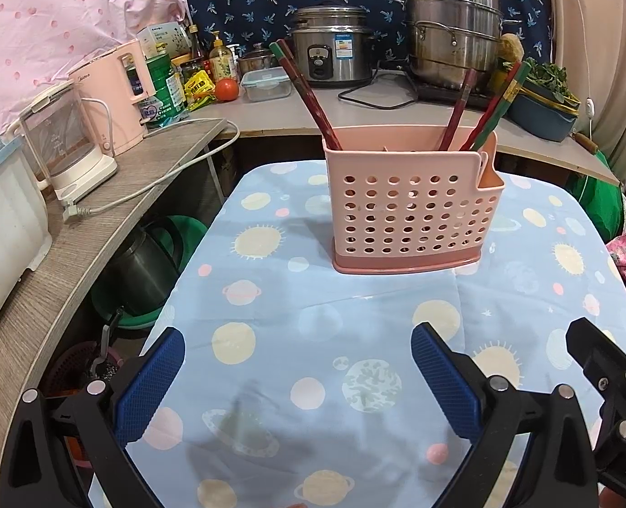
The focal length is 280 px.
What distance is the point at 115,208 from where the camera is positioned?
335 millimetres

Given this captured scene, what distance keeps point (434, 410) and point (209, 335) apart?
23.1 cm

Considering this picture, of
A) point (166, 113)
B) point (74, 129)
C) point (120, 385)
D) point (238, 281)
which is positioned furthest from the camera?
point (166, 113)

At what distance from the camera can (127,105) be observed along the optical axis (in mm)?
457

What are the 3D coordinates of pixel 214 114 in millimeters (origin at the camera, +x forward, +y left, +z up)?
(655, 263, 379)

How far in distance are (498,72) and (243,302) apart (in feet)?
2.964

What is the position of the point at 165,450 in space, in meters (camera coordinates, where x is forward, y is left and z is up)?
(0.182, 0.131, -0.183)

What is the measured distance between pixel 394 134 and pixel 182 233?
23.14 inches

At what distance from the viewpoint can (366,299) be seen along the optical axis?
287 mm

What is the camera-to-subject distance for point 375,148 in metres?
0.266

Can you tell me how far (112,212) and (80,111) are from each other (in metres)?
0.292

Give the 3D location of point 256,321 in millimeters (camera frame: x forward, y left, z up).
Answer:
(279, 58, -70)

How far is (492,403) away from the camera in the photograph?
57mm

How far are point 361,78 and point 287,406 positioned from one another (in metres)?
0.839

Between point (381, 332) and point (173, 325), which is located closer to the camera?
point (381, 332)

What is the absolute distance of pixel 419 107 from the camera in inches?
23.02

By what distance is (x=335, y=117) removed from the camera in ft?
1.804

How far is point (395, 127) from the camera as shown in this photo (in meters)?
0.251

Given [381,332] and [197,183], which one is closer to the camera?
[381,332]

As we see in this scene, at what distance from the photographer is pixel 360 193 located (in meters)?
0.239

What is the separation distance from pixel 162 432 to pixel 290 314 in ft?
0.591

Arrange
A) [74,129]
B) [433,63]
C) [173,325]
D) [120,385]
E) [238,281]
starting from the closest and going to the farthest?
[120,385] < [173,325] < [238,281] < [74,129] < [433,63]

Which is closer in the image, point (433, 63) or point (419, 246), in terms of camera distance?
point (419, 246)
